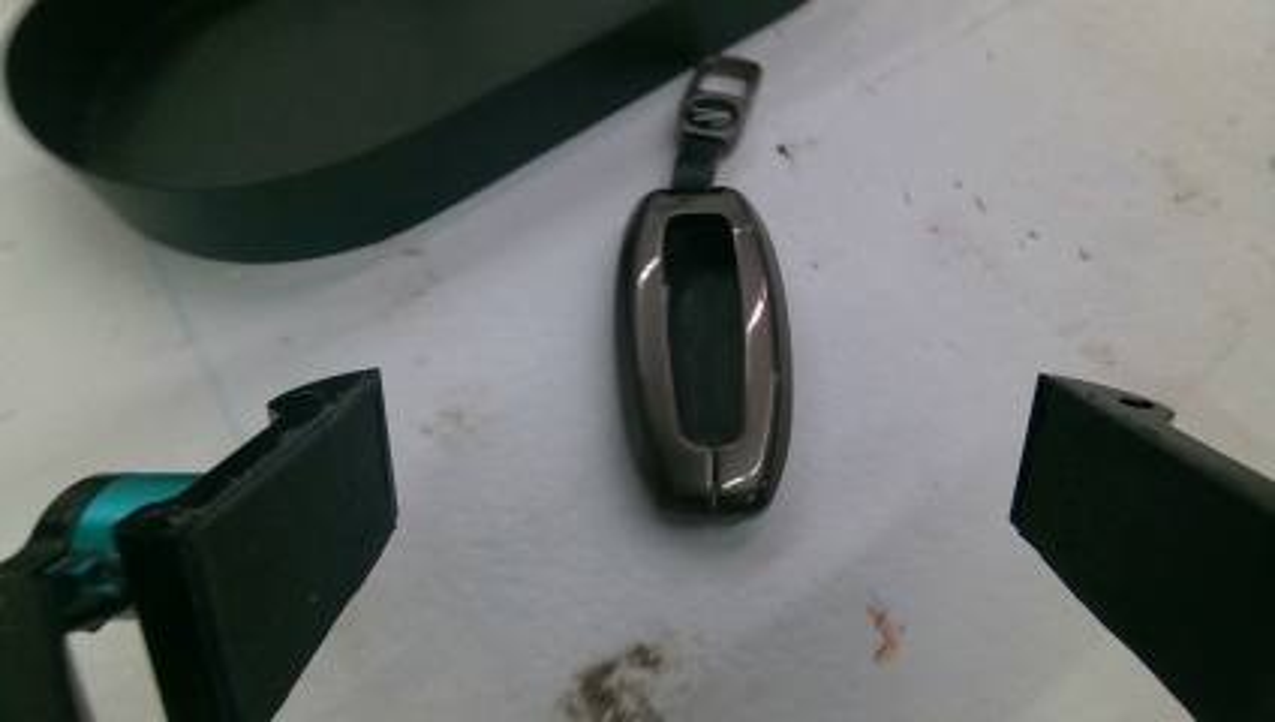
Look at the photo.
<question>What's the grasp width for the dark glossy key-fob case? A rough figure will do. Reply in plain English.</question>
<answer>4 cm wide.</answer>
<question>Tell me: the tray or the dark glossy key-fob case, which is nearer the camera? Reply in plain English.</question>
<answer>Should be the dark glossy key-fob case.</answer>
